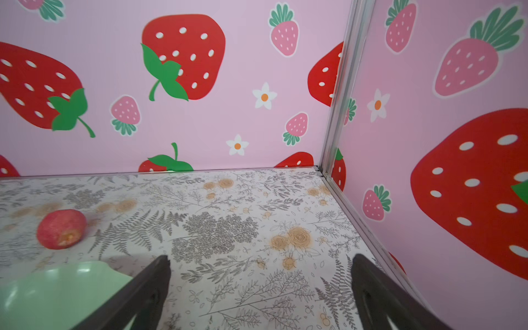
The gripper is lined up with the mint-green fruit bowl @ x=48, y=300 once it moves 25 cm left and 15 cm down.
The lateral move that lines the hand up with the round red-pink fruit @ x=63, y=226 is 32 cm left.
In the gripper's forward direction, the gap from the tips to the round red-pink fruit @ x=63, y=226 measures 16 cm.
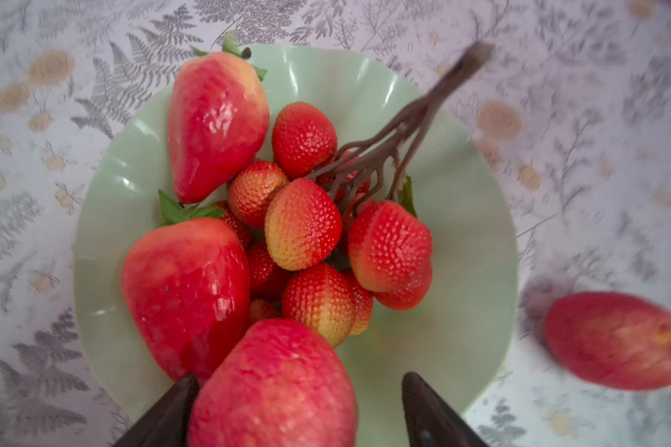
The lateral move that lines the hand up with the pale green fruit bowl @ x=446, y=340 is 8 cm right.
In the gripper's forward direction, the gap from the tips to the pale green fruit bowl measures 4 cm.
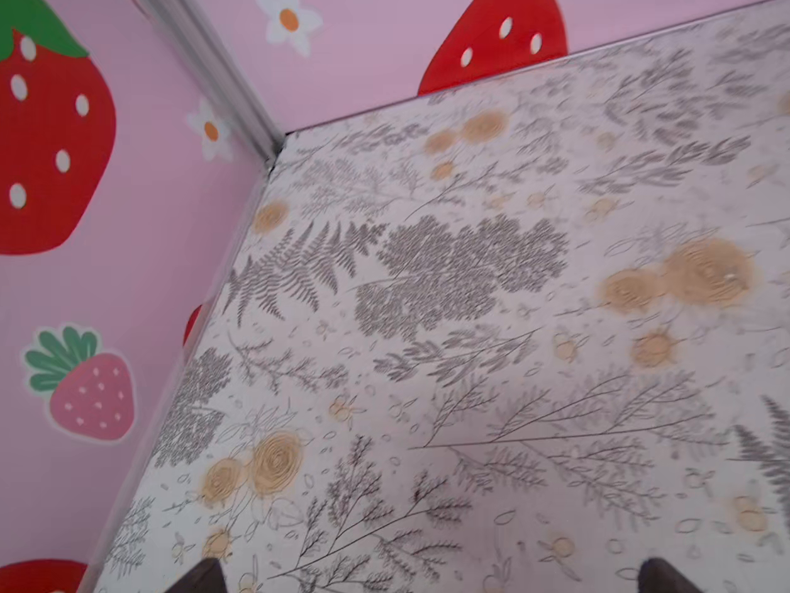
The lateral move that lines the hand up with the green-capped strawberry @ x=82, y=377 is 29 cm left.
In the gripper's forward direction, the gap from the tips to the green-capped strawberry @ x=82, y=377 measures 24 cm.
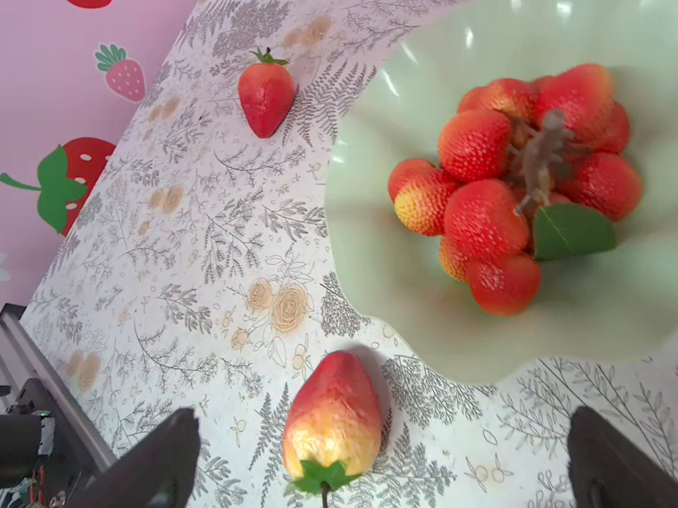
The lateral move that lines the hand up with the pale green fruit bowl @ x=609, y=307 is 11 cm right.
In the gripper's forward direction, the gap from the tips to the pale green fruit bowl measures 8 cm.
